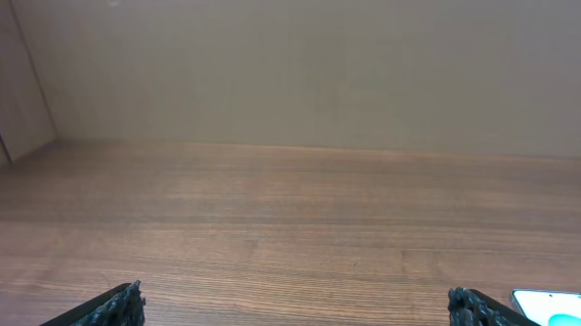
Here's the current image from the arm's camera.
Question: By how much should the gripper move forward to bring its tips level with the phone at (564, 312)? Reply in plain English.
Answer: Moving straight along its axis, the tool tip reaches the level of the phone at (564, 312) after 14.4 centimetres.

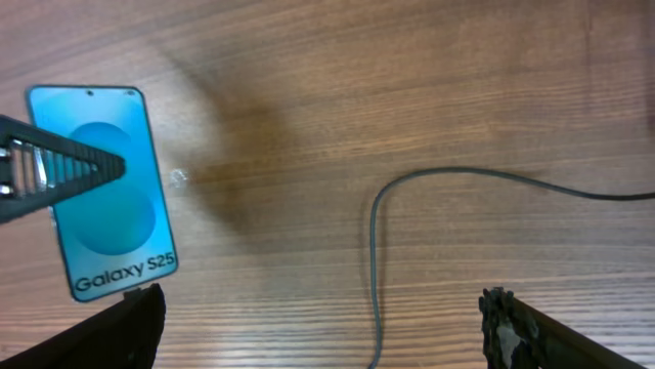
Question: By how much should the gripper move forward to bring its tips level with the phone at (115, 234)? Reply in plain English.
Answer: Moving straight along its axis, the tool tip reaches the level of the phone at (115, 234) after 12.4 centimetres.

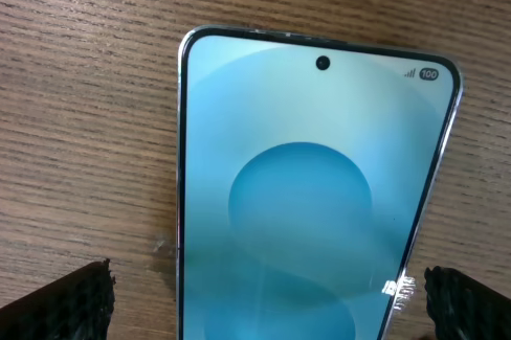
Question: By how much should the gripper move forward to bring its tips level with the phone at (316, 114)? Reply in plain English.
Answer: Moving straight along its axis, the tool tip reaches the level of the phone at (316, 114) after 1.5 centimetres.

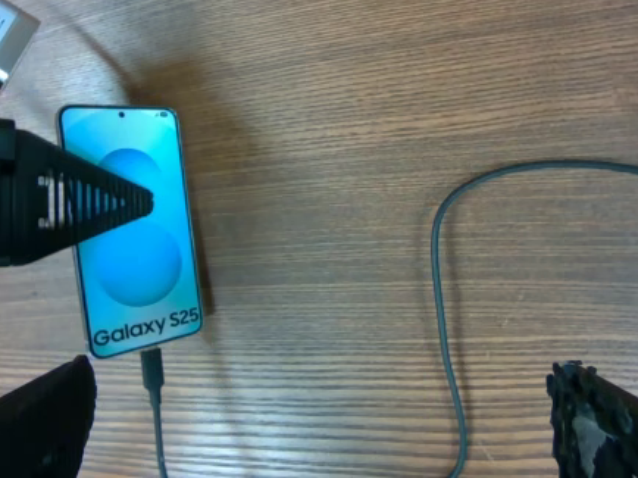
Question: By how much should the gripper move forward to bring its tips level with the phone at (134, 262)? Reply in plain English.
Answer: Moving straight along its axis, the tool tip reaches the level of the phone at (134, 262) after 17.3 centimetres.

